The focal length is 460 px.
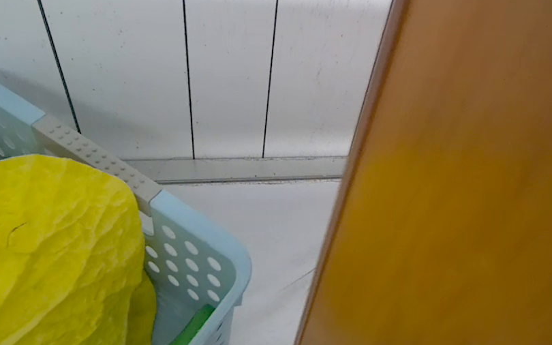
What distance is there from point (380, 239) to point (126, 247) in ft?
0.63

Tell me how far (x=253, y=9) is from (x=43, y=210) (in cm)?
16.8

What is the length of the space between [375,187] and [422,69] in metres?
0.02

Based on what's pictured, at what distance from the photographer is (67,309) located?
8.54 inches

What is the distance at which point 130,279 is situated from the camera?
0.789 ft

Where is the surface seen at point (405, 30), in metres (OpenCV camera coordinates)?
(0.018, -0.018, 0.060)

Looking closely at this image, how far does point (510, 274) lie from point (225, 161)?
340 millimetres

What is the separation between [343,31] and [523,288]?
292 millimetres

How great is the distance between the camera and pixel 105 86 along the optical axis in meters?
0.33

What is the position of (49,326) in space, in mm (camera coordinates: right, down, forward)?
(-97, 63, 212)

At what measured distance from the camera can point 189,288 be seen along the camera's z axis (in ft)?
0.89

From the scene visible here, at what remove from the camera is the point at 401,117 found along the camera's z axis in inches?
2.44

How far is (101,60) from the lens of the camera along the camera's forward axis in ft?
1.03

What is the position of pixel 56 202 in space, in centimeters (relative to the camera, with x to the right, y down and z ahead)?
(-9.6, 1.3, 21.8)

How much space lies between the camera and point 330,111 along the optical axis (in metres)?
0.37

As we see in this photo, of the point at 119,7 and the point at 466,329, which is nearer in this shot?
the point at 466,329

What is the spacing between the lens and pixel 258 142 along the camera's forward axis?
38.3 centimetres

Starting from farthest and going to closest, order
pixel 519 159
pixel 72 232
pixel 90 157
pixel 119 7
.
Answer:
pixel 119 7 → pixel 90 157 → pixel 72 232 → pixel 519 159

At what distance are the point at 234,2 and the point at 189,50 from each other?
0.04 metres

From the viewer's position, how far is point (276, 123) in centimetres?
37.1

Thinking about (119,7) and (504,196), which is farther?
(119,7)

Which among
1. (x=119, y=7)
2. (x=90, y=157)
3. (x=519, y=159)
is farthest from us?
(x=119, y=7)

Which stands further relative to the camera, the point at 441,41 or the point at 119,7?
the point at 119,7
